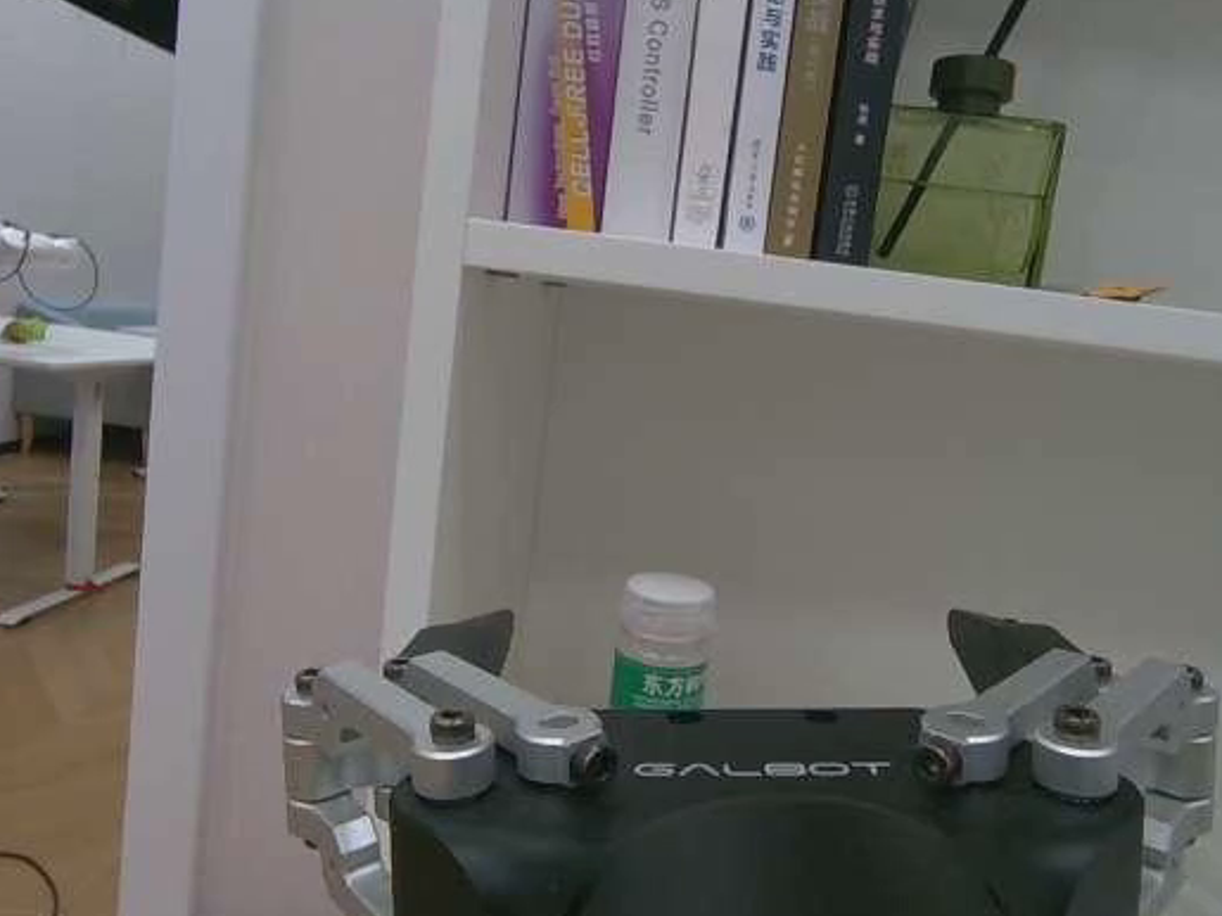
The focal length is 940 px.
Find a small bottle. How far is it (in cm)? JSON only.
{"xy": [667, 608], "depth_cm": 39.0}
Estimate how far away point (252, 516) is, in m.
0.629
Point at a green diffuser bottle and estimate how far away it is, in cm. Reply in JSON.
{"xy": [969, 188], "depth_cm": 46.2}
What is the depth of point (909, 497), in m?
0.608
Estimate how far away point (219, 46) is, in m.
0.587
